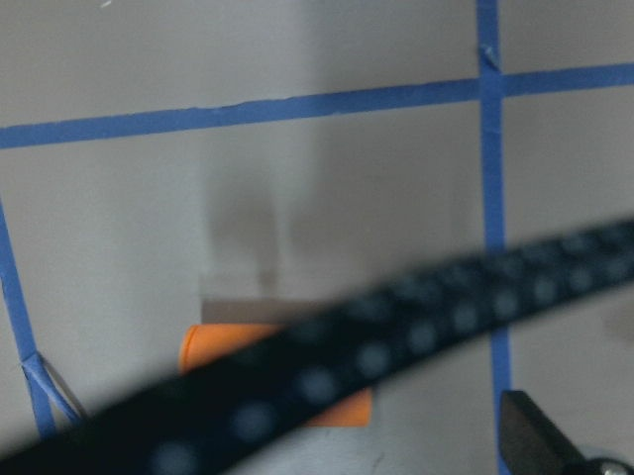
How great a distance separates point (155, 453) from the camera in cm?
12.4

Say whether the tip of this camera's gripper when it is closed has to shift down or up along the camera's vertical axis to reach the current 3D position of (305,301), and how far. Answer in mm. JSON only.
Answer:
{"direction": "up", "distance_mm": 27}

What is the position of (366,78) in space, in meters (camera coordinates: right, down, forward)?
(0.021, -0.073, 0.210)

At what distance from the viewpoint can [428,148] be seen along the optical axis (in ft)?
0.70

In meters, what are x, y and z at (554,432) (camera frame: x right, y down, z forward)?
(0.059, 0.049, 0.116)

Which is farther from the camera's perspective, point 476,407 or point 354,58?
point 476,407

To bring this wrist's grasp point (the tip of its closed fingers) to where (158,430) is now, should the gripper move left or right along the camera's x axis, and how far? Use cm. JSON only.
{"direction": "left", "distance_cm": 5.9}

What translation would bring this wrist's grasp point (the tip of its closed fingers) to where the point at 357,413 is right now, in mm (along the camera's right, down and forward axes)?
(3, 15, 32)

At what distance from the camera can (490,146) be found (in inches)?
8.46

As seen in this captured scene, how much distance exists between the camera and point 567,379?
0.779 ft

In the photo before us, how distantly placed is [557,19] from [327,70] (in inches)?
4.14

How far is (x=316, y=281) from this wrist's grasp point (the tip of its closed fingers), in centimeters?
7.8

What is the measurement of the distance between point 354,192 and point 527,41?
10.3cm

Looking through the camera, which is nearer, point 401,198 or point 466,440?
point 401,198

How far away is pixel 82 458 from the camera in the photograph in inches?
5.19

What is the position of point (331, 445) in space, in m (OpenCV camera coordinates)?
(0.006, 0.110, 0.245)

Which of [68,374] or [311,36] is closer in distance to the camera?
[311,36]

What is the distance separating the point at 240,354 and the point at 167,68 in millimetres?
133

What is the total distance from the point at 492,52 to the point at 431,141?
4.7 centimetres

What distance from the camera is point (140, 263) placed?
0.743ft

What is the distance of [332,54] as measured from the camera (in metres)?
0.21

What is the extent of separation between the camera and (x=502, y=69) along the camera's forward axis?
0.21 meters

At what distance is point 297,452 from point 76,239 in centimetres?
15.8

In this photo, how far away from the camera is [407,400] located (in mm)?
240

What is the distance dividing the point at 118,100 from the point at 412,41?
0.14m
